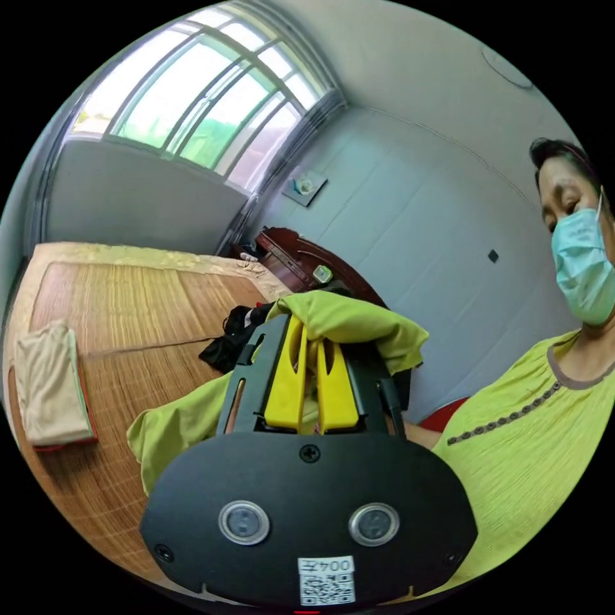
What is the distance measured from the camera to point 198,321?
2.800ft

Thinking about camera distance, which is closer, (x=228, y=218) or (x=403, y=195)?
(x=403, y=195)

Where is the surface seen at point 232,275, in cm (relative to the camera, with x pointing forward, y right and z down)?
(151.4, -70.2, -32.6)

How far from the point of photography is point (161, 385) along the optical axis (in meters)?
0.489

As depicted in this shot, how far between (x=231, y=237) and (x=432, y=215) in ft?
8.021

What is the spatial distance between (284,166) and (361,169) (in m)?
1.028

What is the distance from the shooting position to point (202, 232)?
1898 mm

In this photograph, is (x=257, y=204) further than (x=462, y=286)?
Yes

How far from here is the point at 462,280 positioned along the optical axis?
1367 millimetres

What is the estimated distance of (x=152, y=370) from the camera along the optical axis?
1.648 ft

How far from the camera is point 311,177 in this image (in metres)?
1.928

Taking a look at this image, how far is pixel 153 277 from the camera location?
83.5cm

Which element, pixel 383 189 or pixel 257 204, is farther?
pixel 257 204

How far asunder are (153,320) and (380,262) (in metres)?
1.878

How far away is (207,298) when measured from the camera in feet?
3.456

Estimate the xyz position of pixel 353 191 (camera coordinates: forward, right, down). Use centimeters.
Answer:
(173.9, 48.2, -135.3)

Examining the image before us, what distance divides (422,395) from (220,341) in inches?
78.86

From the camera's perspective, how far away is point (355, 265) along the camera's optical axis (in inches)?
72.52

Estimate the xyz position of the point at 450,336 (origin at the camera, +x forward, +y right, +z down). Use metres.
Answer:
(1.468, 1.394, 0.249)

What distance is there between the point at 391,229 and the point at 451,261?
0.681m

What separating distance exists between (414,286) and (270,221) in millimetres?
1968
